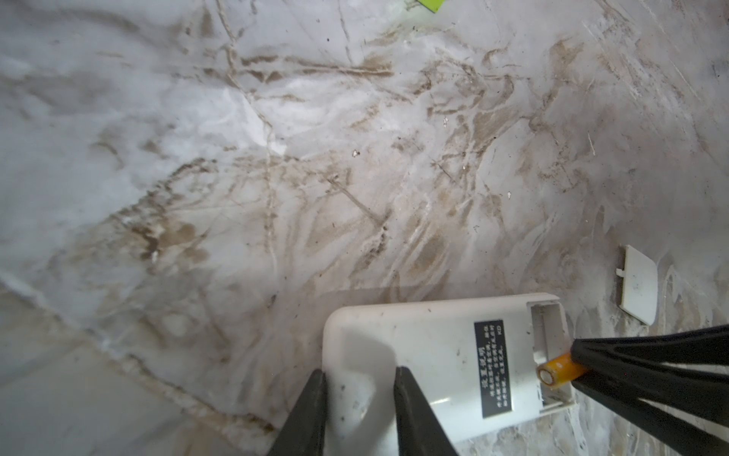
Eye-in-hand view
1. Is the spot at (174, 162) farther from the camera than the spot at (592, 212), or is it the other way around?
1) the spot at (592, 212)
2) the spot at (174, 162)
1)
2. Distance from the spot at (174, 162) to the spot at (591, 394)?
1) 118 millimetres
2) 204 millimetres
2)
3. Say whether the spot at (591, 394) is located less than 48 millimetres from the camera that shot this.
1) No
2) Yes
1)
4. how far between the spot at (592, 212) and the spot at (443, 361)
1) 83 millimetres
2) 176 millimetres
2)
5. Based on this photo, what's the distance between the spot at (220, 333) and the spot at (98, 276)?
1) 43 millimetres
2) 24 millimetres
1)
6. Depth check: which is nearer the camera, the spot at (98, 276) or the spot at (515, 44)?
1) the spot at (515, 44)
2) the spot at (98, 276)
2)
